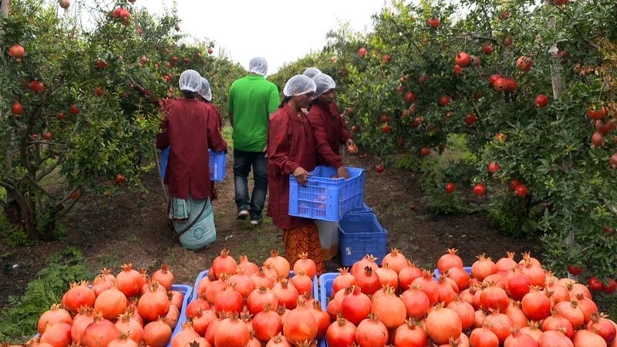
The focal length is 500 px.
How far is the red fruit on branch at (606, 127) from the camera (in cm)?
339.3
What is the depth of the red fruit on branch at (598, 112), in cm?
330.5
